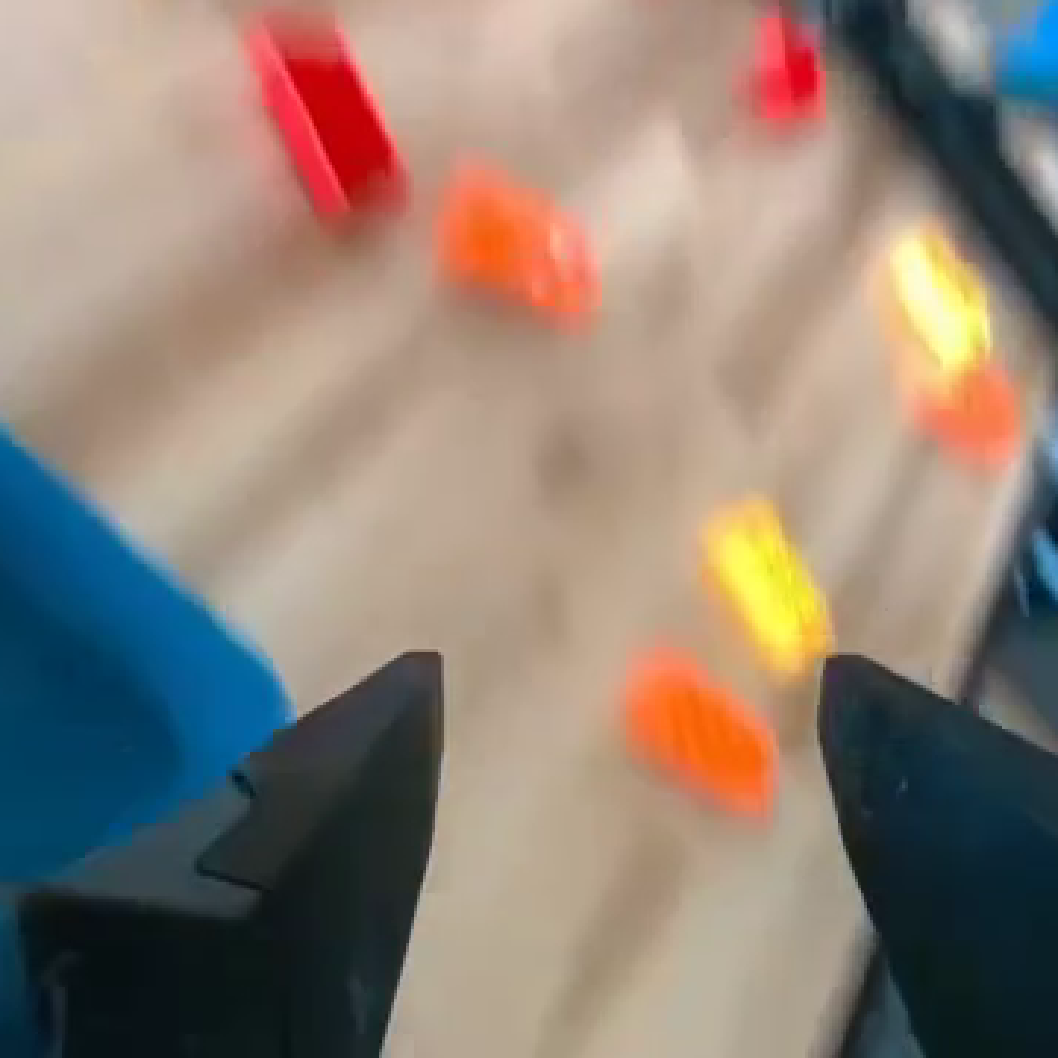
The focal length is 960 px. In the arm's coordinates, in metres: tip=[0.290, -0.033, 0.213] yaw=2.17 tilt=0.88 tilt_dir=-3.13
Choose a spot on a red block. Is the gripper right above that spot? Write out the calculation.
Red block: at (315, 98)
Spot straight below the gripper: (184, 813)
Gap right in the image: about 0.006 m
Gap up in the image: about 0.255 m
Image right, in the arm's axes = (cos(yaw), sin(yaw)) = (cos(2.17), sin(2.17)) = (-0.564, 0.826)
Image up, in the arm's axes = (-sin(yaw), cos(yaw)) = (-0.826, -0.564)
Move = gap right * image right + gap up * image up = 0.006 * (-0.564, 0.826) + 0.255 * (-0.826, -0.564) = (-0.214, -0.139) m
Goal = tip + move = (0.290, -0.033) + (-0.214, -0.139) = (0.076, -0.172) m
Distance to move = sqrt((-0.214)^2 + (-0.139)^2) = 0.255 m
Lined up (within 0.02 m)? 0.255 >= 0.02, so no
